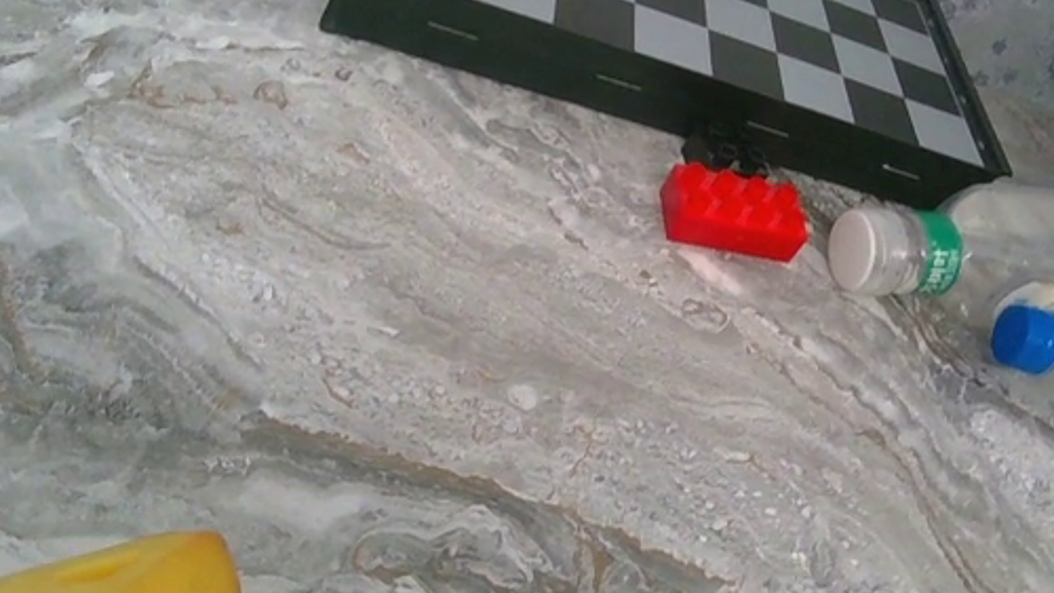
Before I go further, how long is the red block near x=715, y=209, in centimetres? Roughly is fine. 7
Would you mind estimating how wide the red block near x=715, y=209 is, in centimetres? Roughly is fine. 3
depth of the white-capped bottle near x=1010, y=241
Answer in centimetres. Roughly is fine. 38
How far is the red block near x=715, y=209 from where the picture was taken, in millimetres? 369
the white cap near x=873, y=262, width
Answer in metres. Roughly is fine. 0.04
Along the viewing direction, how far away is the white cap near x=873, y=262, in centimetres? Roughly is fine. 37
